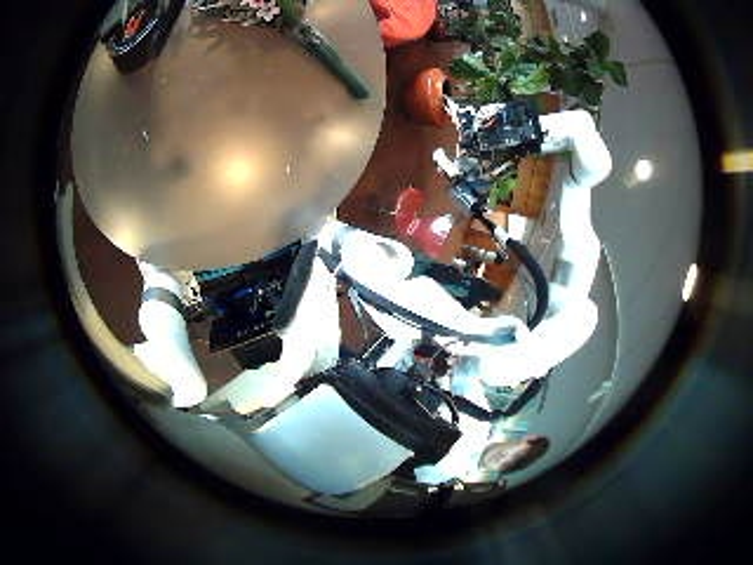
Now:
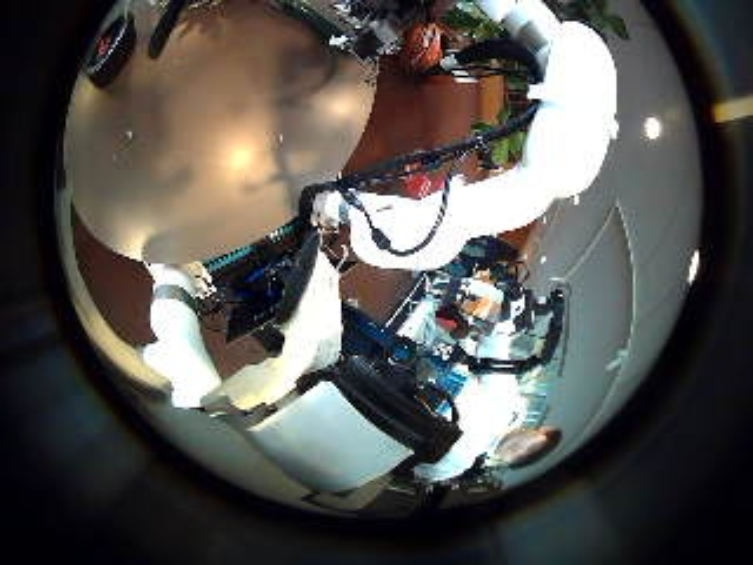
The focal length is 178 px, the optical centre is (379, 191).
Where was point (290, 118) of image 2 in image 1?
[298, 144]
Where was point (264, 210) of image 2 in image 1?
[266, 231]
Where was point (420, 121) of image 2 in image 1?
[415, 157]
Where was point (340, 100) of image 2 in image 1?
[347, 133]
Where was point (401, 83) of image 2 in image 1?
[402, 121]
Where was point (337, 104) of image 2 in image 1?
[344, 137]
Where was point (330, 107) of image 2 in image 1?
[337, 138]
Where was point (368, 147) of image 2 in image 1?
[363, 177]
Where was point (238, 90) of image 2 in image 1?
[256, 112]
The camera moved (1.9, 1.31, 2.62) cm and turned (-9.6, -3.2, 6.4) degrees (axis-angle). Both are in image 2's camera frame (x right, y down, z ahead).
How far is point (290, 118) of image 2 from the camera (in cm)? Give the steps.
In image 1: (298, 144)
Lens distortion: too large to triangulate
Depth by eye: about 33.5 cm
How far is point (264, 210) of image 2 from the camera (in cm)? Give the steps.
In image 1: (266, 231)
Lens distortion: too large to triangulate
Depth by eye: about 32.9 cm
